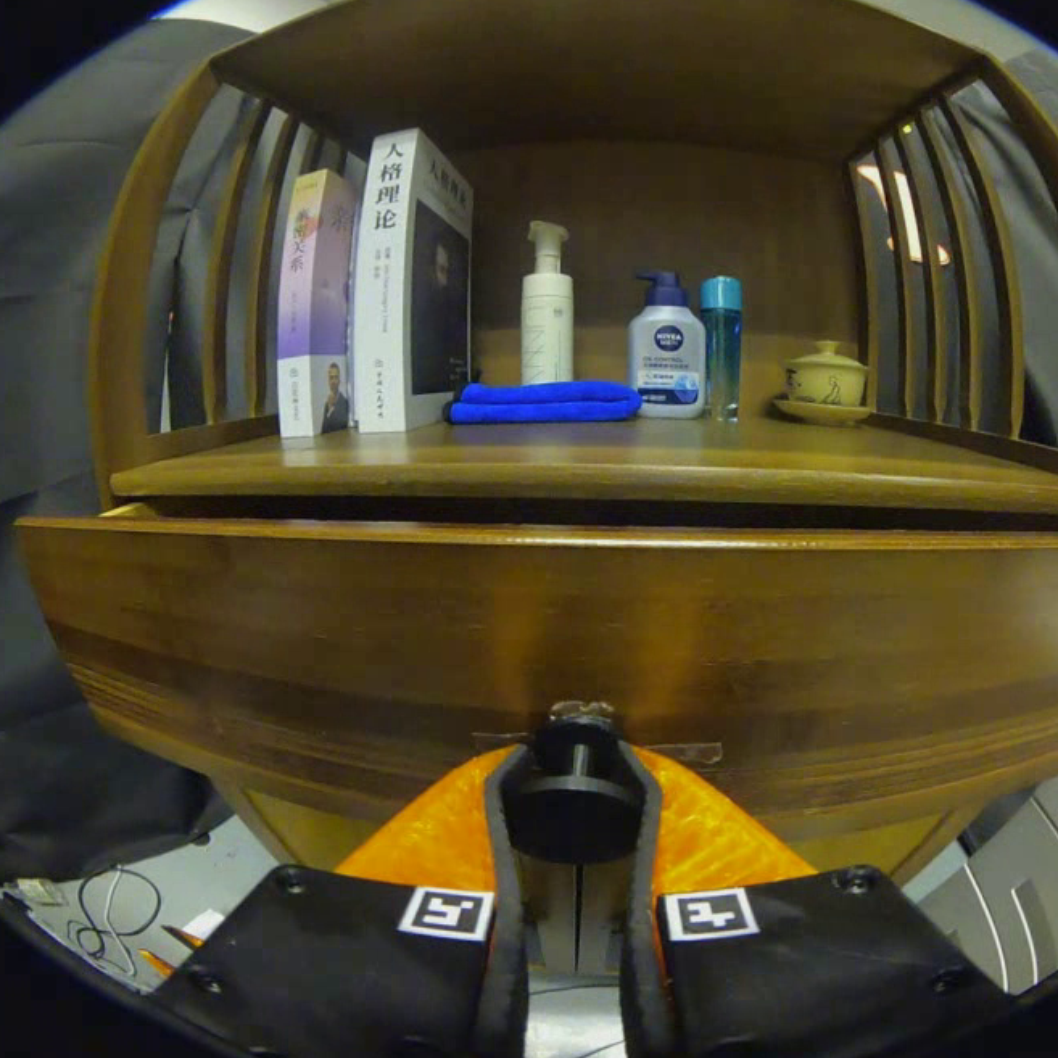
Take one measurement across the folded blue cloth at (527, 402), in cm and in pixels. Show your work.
Actual size ≈ 13.4 cm
Opposite edges: (451, 405), (641, 399)
Apparent size = sqrt((641 - 451)^2 + (405 - 399)^2) = 190 px
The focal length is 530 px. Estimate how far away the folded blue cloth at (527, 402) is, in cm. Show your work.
Depth = focal length * actual size / apparent size = 530 * 13.4 / 190 = 37.4 cm
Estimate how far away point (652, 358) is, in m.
0.379
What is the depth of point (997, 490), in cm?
16.5
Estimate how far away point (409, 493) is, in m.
0.191
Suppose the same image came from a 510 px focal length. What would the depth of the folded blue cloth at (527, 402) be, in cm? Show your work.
Depth = focal length * actual size / apparent size = 510 * 13.4 / 190 = 36.0 cm
